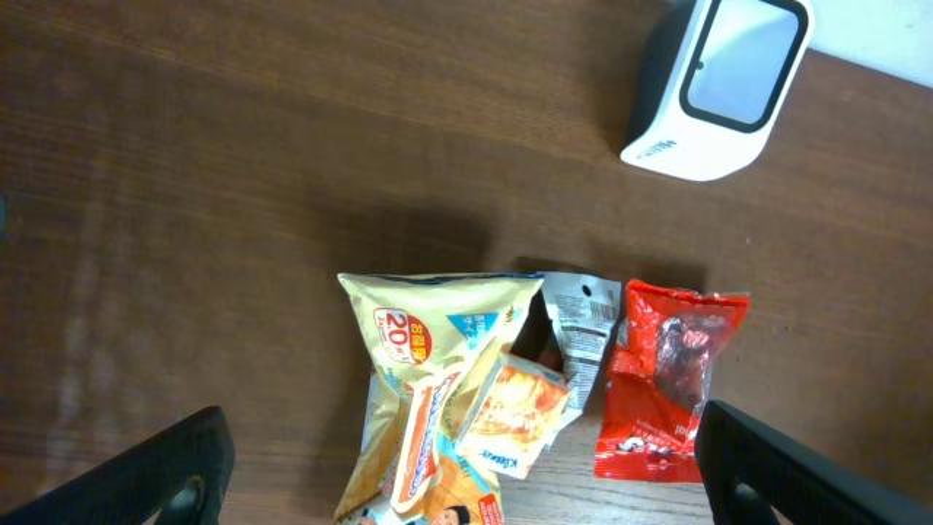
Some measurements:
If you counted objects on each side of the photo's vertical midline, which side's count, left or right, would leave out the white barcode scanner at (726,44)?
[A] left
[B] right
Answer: [A]
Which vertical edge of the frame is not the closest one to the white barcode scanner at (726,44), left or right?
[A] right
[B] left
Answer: [B]
